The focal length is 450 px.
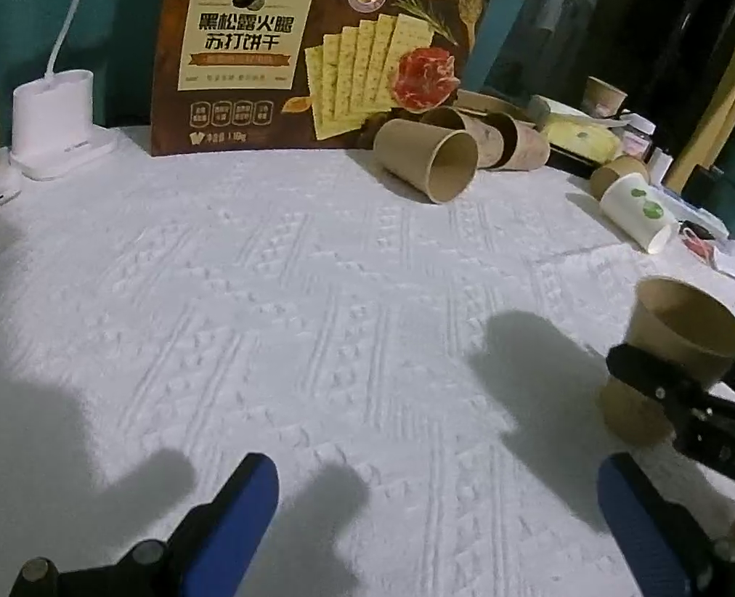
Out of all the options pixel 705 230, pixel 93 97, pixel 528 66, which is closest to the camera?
pixel 93 97

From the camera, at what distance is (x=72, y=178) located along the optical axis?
12.73 inches

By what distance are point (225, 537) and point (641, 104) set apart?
1361 millimetres

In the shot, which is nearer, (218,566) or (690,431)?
(218,566)

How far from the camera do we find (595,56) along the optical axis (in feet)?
3.600

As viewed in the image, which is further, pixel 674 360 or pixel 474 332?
pixel 474 332

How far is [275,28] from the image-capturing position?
1.149 ft

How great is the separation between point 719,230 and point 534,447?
630mm

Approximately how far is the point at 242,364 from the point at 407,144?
267 mm

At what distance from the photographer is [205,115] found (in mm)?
381

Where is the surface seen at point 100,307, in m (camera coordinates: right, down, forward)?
(-0.155, 0.002, 0.224)

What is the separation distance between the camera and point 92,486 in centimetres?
14.9

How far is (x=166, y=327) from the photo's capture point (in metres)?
0.226

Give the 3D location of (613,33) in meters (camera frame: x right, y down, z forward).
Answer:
(0.697, -0.828, 1.024)

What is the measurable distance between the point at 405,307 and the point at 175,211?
7.40 inches

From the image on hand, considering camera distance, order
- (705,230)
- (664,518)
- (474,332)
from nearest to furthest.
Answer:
1. (664,518)
2. (474,332)
3. (705,230)

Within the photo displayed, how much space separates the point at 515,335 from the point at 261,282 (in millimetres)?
167

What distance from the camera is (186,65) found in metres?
0.340

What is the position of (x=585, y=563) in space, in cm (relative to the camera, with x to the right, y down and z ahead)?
(9.8, 12.3, 16.2)

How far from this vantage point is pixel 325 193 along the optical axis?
1.247 ft

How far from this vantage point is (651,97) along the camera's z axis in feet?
3.210

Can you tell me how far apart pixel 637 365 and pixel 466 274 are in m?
0.158

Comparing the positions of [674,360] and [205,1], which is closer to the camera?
[674,360]
